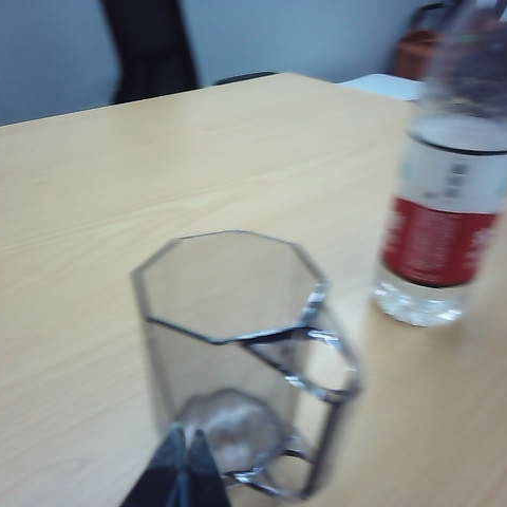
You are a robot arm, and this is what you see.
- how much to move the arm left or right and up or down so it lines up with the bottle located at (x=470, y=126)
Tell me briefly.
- Roughly 0.131m to the right and 0.016m up.
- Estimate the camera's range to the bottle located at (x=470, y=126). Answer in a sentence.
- The camera is 0.251m from the bottle located at (x=470, y=126).
